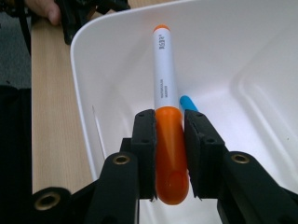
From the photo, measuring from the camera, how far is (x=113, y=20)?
0.514 feet

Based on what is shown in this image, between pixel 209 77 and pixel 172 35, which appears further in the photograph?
pixel 209 77

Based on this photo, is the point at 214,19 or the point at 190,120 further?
the point at 214,19

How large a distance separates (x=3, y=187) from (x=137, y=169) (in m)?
0.282

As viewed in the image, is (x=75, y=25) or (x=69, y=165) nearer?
(x=69, y=165)

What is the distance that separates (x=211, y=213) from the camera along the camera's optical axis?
22.4 cm

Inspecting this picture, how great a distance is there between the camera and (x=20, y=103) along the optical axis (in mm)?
353

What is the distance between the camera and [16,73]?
3.567 feet

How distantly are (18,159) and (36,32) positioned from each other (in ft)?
0.711

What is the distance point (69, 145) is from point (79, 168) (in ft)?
0.111

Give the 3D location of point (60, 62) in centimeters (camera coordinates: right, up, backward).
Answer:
(-13.9, 7.7, -32.1)

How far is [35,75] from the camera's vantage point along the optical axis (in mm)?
309

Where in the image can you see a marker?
(167, 112)

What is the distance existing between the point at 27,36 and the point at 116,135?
0.861ft

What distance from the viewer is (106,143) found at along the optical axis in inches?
7.40

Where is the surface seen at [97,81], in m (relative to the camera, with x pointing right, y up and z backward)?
(-0.047, 0.027, -0.185)

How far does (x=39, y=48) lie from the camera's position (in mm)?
335

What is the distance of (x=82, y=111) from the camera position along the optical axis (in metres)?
0.113
